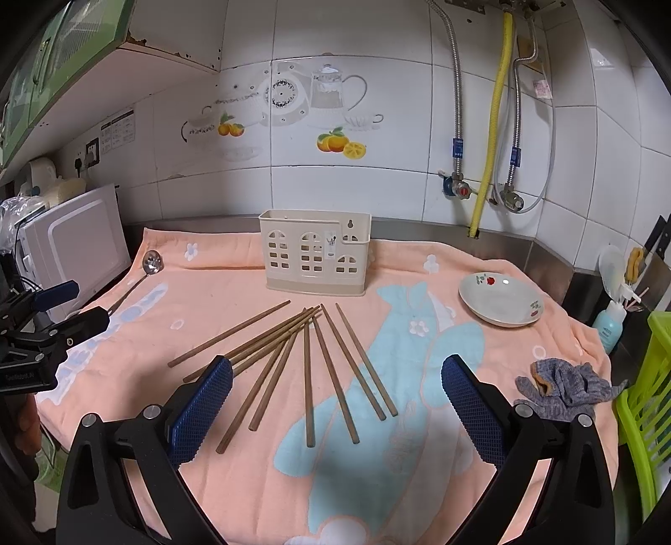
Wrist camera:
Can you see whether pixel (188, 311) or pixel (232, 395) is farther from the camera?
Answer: Pixel (188, 311)
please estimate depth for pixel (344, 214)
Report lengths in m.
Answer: 0.463 m
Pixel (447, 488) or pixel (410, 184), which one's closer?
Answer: Pixel (447, 488)
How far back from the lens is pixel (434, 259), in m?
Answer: 0.532 m
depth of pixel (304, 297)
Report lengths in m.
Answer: 0.472 m
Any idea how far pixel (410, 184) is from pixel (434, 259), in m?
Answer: 0.171 m
